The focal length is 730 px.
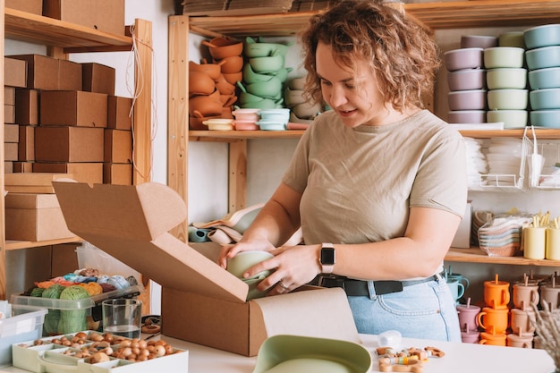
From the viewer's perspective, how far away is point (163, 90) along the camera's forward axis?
2889 mm

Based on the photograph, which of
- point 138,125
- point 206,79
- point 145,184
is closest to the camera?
point 145,184

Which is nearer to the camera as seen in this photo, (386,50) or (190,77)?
(386,50)

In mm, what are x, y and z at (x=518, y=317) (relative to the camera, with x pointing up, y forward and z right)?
(-469, 2625, 857)

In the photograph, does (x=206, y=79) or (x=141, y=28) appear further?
(x=206, y=79)

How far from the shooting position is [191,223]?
3074 mm

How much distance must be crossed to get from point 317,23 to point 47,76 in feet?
3.04

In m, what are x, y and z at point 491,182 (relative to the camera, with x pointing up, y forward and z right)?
(0.02, 2.71, 0.78)

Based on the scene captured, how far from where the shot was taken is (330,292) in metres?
1.36

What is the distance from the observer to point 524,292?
2.64 m

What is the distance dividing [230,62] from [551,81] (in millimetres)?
1244

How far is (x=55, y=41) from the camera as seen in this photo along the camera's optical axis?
91.5 inches

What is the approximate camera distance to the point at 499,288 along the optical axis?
2678mm

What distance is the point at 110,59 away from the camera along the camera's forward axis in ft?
8.57

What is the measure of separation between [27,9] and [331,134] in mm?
927

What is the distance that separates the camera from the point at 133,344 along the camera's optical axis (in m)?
1.15

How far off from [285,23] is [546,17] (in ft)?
3.20

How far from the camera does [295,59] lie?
322 centimetres

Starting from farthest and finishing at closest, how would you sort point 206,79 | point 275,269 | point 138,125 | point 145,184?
point 206,79
point 138,125
point 275,269
point 145,184

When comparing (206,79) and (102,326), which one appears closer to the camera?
(102,326)

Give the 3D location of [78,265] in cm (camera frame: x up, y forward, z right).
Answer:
(-24, 219, -60)

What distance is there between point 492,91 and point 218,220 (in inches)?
46.3

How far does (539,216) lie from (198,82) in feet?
4.56
